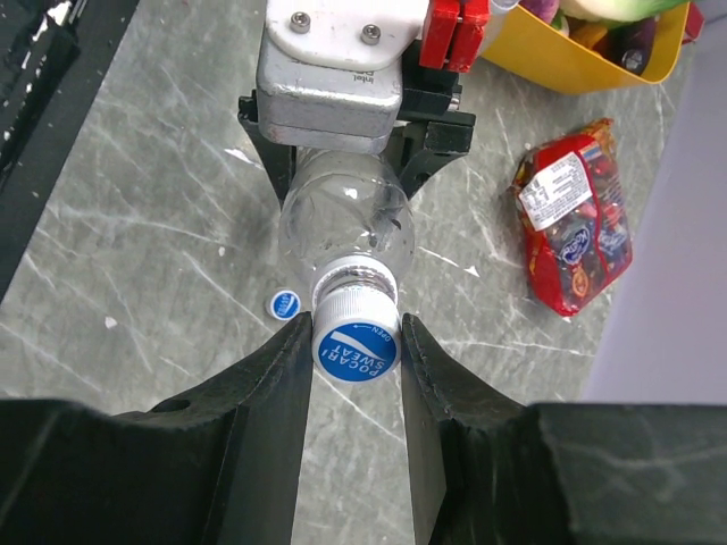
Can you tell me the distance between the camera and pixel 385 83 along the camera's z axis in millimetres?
128

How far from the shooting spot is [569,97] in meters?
0.59

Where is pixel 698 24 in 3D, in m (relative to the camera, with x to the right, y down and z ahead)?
(0.466, -0.351, 0.632)

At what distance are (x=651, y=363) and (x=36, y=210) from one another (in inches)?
28.85

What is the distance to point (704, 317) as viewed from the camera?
1.931 ft

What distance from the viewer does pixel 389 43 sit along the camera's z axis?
0.422 feet

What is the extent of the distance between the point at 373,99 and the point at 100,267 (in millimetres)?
322

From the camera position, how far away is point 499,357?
58.2cm

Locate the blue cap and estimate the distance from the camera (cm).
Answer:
(356, 352), 13.4 cm

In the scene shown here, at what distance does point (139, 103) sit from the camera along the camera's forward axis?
1.176 ft

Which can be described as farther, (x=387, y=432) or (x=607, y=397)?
(x=607, y=397)

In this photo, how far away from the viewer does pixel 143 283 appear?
374 mm

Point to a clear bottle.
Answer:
(348,221)

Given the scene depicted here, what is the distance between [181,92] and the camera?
1.221ft

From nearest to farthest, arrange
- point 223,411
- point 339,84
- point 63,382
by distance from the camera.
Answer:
point 223,411 < point 339,84 < point 63,382

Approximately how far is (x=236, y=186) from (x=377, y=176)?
25.2 cm

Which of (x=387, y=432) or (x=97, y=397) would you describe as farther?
(x=387, y=432)

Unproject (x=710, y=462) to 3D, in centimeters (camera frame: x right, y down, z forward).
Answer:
(2.4, 1.4, 3.1)

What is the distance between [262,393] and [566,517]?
63 mm
